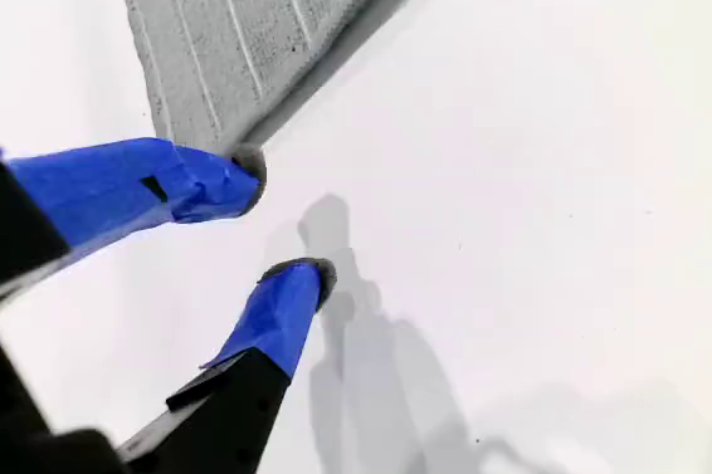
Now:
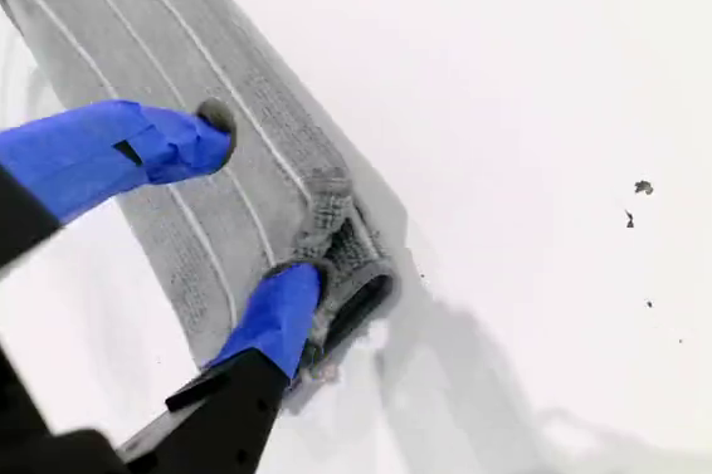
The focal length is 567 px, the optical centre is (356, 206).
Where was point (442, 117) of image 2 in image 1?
out of view
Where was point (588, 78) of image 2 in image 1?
out of view
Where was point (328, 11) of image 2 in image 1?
out of view
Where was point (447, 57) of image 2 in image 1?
out of view
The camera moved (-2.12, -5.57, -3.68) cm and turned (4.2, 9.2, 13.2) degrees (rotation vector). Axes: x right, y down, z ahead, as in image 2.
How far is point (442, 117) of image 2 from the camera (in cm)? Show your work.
Match in image 1: out of view, so can't triangulate
Estimated depth ~ 16.3 cm
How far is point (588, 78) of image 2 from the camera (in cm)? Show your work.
Match in image 1: out of view, so can't triangulate
Estimated depth ~ 14.0 cm
